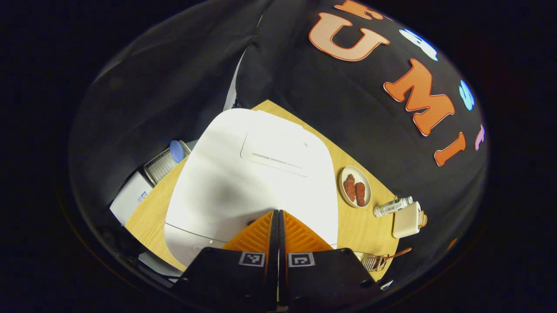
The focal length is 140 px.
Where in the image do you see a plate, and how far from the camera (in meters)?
(354, 186), 0.528 meters

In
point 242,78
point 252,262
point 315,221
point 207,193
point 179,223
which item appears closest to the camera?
point 252,262

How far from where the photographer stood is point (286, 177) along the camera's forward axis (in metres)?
0.195

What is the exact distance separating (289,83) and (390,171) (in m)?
0.768

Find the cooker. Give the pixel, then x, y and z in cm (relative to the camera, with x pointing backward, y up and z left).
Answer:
[252,174], at (-17.6, -2.3, 3.3)

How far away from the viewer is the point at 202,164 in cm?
14.9

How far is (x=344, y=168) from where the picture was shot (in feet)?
1.928

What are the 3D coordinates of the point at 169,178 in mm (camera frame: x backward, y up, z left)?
(-290, -60, 296)

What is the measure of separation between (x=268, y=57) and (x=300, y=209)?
823 mm

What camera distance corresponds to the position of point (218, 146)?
17.5cm

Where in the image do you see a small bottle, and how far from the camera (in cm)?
(391,206), 41.1 cm

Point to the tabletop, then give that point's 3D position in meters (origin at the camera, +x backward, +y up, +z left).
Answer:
(361, 226), at (-0.428, -0.312, -0.338)

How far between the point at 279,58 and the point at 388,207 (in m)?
0.969

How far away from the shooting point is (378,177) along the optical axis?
648 millimetres

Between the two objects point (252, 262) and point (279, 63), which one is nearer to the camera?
point (252, 262)

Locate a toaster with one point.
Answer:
(407, 219)

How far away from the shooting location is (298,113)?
728 millimetres

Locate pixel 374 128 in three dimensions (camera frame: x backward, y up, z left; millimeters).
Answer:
(-525, 158, -453)

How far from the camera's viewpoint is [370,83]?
0.412 m

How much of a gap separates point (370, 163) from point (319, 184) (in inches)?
23.98

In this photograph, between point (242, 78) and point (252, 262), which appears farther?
point (242, 78)

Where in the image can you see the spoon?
[394,254]

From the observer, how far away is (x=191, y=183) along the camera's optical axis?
0.127 m
